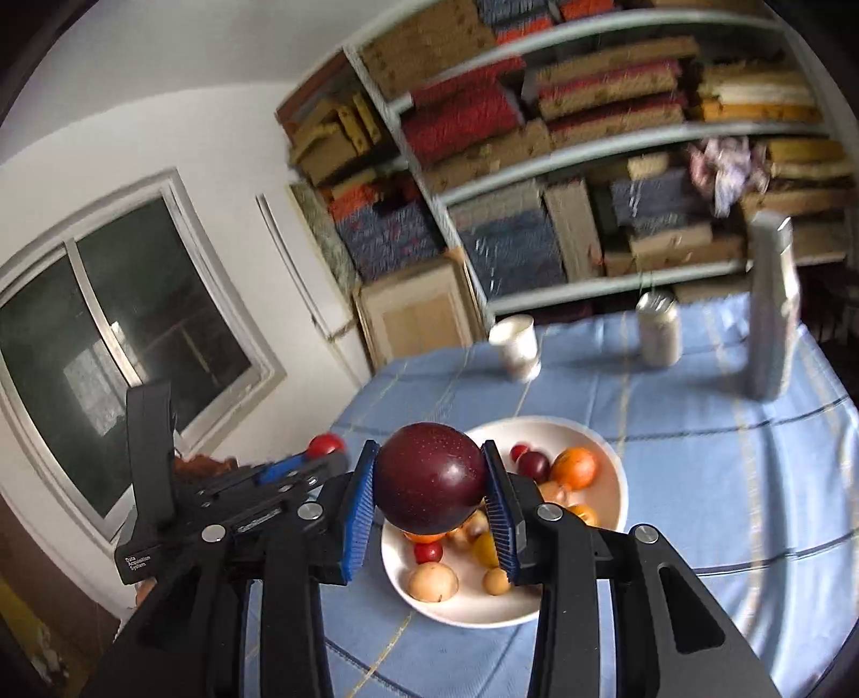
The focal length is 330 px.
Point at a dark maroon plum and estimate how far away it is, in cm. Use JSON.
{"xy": [430, 471], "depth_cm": 9.6}
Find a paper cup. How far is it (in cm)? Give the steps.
Location: (514, 337)
Edges: (509, 317), (519, 380)
Apparent span = √((519 - 509)² + (380 - 317)²) = 64 px
True span ≈ 10.3 cm
Distance from the camera = focal length · true span / apparent span = 330 · 10.3 / 64 = 53.1 cm
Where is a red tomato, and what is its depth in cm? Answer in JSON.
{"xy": [424, 551], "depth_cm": 29.2}
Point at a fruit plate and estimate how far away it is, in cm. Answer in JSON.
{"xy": [472, 606], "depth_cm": 23.8}
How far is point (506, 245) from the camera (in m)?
1.28
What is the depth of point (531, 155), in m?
0.98
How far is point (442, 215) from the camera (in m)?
1.31
